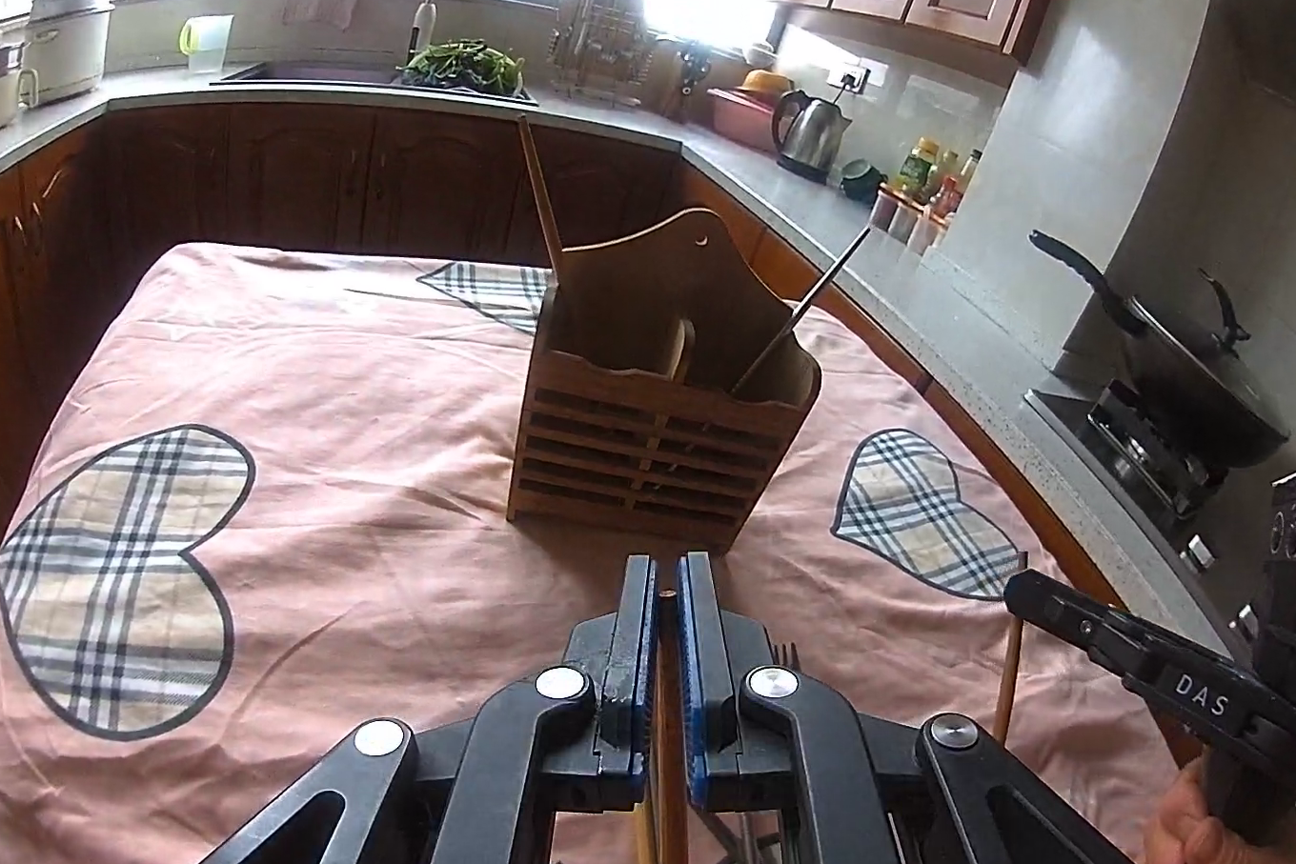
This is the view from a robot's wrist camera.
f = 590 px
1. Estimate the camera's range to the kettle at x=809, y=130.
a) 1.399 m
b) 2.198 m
a
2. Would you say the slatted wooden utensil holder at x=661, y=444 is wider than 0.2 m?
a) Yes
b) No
b
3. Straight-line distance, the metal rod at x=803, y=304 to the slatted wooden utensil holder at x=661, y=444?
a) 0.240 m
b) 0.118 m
b
